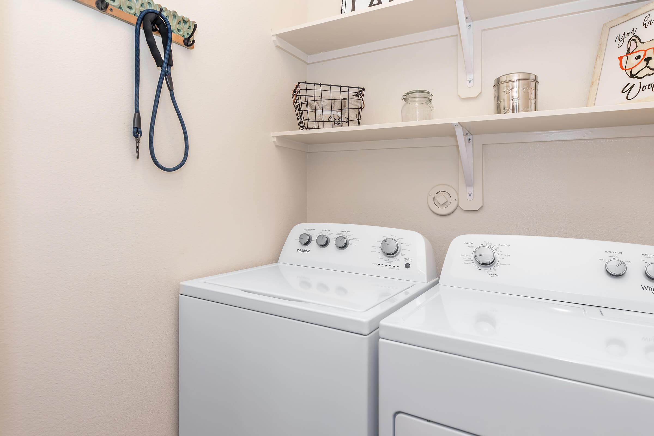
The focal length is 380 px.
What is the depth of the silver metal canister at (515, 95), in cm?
125.7
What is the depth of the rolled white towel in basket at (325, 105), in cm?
162.4
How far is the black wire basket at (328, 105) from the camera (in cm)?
163.0
